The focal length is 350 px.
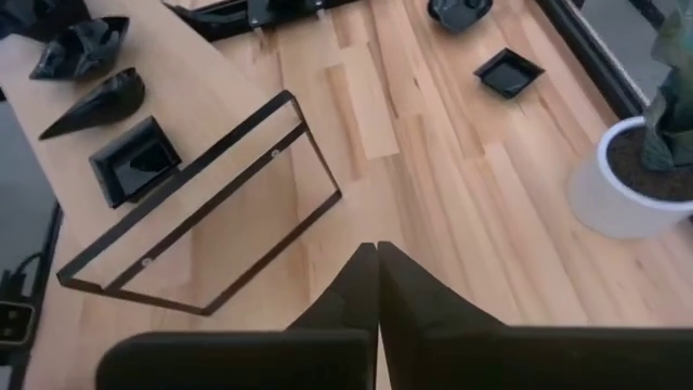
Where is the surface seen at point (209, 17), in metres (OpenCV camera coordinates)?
(-0.222, -0.298, 0.579)

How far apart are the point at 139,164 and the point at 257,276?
174 millimetres

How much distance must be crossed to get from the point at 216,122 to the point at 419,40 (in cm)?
34.4

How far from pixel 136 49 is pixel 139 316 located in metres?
0.295

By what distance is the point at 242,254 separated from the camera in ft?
1.339

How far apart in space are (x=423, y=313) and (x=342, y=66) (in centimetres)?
49.8

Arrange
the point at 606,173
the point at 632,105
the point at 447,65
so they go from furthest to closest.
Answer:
the point at 447,65 > the point at 632,105 > the point at 606,173

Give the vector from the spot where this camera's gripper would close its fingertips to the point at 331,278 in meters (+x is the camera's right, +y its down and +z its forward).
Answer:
(-0.023, 0.069, 0.268)

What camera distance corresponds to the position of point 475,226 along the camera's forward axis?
0.374 meters

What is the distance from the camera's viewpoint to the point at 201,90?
327 millimetres

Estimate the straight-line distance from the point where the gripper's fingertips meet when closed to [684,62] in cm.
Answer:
22.2

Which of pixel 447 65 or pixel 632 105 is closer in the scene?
pixel 632 105

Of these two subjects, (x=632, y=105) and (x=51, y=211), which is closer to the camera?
(x=632, y=105)

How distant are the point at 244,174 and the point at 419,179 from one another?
0.213m

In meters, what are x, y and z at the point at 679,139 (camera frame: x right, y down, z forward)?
(0.232, -0.040, 0.240)

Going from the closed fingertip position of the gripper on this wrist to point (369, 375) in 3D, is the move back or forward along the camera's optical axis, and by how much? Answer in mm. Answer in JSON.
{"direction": "back", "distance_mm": 70}

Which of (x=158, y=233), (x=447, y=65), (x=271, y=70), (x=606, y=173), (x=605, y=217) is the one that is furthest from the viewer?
(x=271, y=70)

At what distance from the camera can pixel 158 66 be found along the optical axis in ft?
1.154

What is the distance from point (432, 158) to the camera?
420 millimetres

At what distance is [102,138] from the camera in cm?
31.6

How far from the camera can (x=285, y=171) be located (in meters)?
0.449

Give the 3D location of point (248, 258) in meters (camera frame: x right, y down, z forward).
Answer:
(-0.110, 0.070, 0.405)

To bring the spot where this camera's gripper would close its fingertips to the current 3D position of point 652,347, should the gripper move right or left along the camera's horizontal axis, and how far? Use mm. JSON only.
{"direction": "right", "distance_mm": 20}

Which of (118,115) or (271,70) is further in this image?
(271,70)

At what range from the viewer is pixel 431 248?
373 millimetres

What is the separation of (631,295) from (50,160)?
0.547 metres

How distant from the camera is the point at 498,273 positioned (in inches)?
13.74
